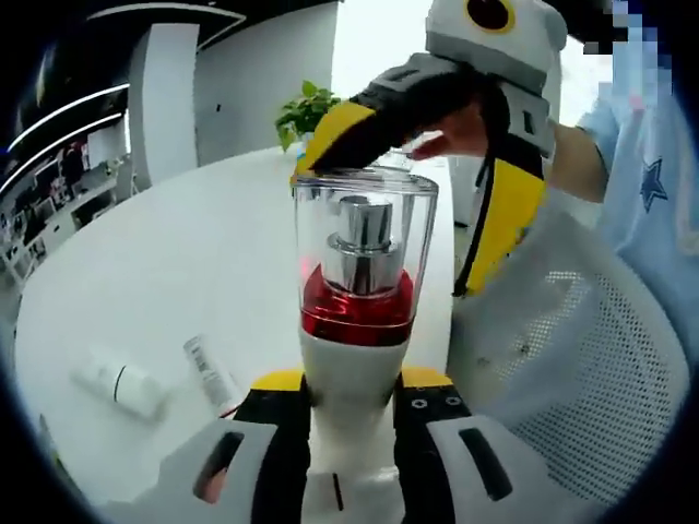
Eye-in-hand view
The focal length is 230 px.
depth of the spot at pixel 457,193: 2.009 m.
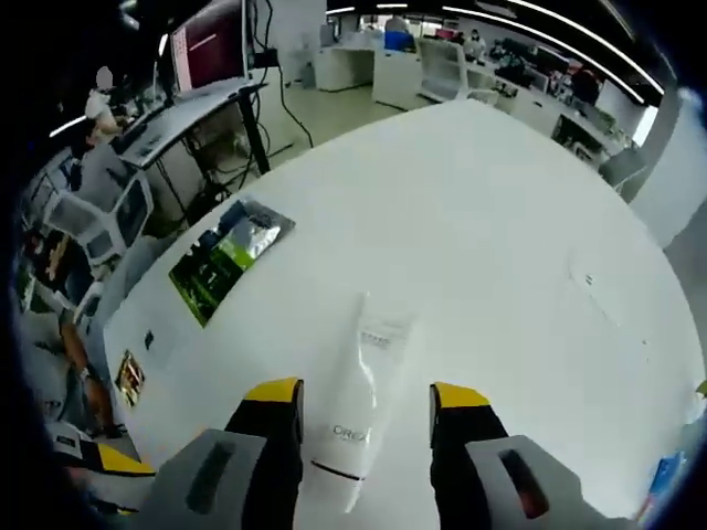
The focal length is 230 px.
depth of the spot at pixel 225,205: 0.286 m.
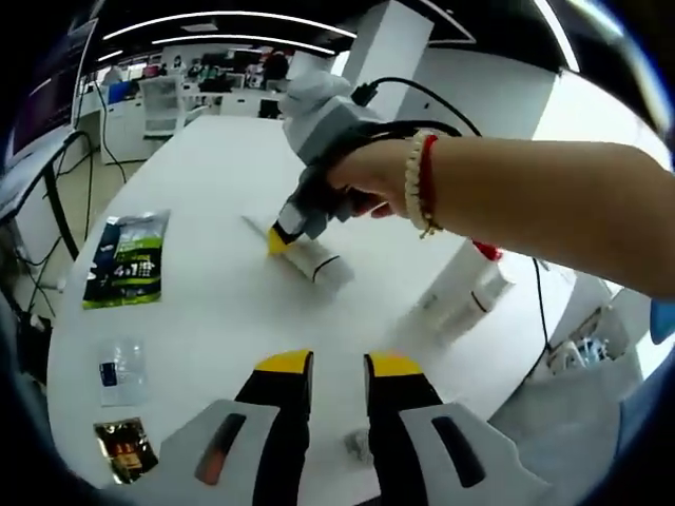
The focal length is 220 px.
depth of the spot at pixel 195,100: 1.652 m.
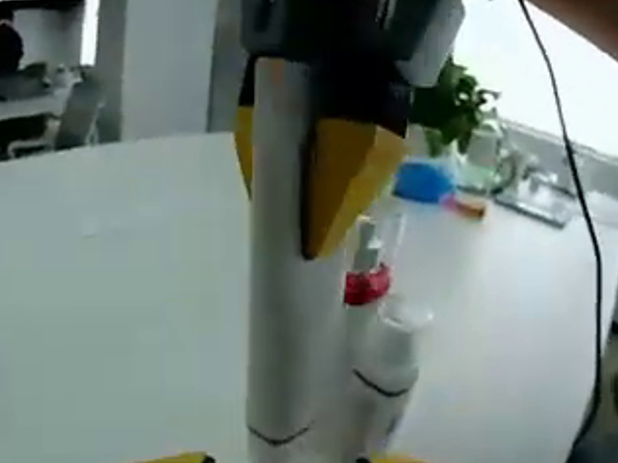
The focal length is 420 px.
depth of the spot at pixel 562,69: 1.895 m.
